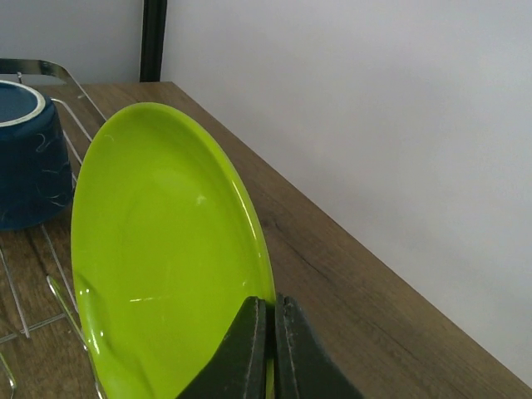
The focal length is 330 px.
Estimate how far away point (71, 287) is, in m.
0.259
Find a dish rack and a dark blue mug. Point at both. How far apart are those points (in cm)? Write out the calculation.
Dish rack: pixel (43, 244), depth ≈ 28.0 cm
Dark blue mug: pixel (36, 172), depth ≈ 24.3 cm
Gap in the image plane ≈ 6.3 cm
Depth gap = 28.0 − 24.3 = 3.7 cm
Distance = √(gap in the image plane² + depth gap²) = √(6.3² + 3.7²) = 7.3 cm
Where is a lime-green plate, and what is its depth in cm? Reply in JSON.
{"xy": [170, 253], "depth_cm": 15.3}
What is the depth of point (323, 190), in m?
0.430
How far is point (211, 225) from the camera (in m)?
0.135
